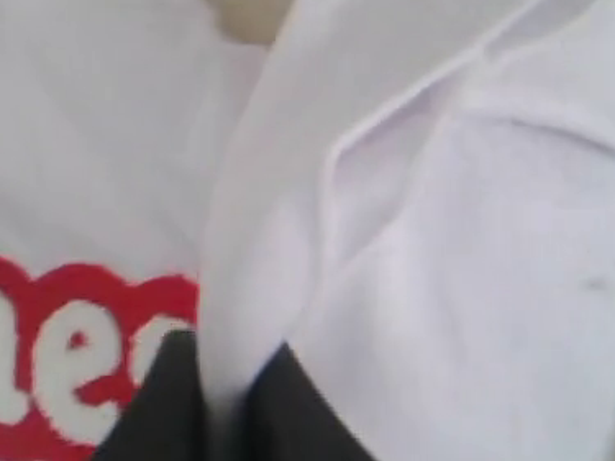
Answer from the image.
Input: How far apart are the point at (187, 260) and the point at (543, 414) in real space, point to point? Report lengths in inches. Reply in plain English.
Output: The Euclidean distance from the point at (187, 260) to the point at (543, 414) measures 4 inches.
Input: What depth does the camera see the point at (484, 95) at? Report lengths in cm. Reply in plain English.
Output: The point at (484, 95) has a depth from the camera of 19 centimetres.
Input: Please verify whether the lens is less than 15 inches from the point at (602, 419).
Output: yep
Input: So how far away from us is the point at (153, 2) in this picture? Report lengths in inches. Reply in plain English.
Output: Relative to the camera, the point at (153, 2) sits at a depth of 9 inches.
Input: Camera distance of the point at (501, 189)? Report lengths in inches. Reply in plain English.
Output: The point at (501, 189) sits 8 inches from the camera.
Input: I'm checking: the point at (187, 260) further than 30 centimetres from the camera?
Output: nope
